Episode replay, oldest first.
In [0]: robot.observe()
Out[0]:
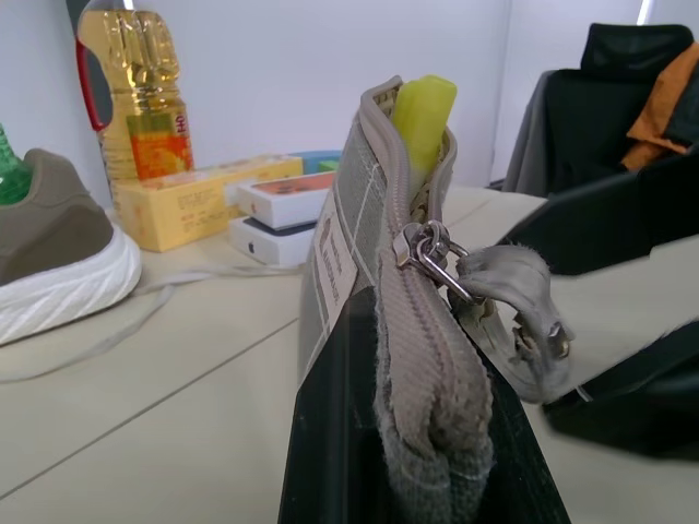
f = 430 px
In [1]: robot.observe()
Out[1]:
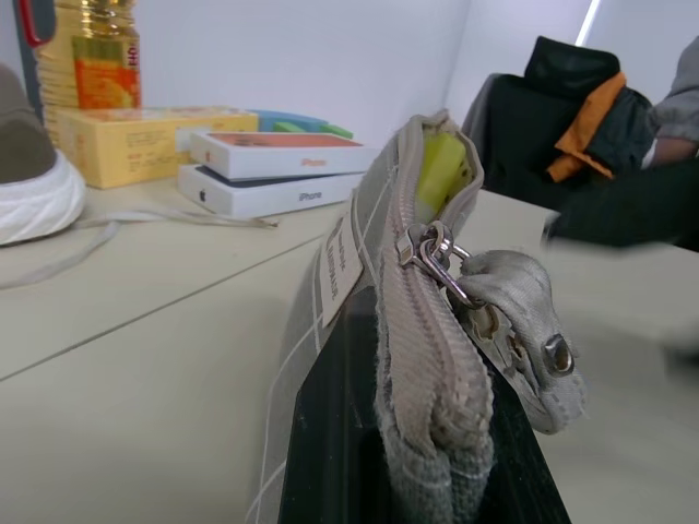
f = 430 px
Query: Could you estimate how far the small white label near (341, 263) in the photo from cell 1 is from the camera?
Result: 4.6 inches
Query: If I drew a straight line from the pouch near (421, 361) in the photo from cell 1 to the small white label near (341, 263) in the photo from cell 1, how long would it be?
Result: 2.4 inches
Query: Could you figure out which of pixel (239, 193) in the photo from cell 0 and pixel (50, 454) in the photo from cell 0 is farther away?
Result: pixel (239, 193) in the photo from cell 0
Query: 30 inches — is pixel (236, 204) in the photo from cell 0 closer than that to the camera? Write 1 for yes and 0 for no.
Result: 1
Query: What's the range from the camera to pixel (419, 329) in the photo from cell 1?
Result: 2.4 inches
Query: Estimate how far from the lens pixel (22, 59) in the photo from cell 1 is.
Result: 17.9 inches
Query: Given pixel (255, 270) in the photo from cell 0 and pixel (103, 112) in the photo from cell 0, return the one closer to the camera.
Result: pixel (255, 270) in the photo from cell 0
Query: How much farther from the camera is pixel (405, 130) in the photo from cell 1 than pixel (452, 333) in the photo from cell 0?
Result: 2.2 inches
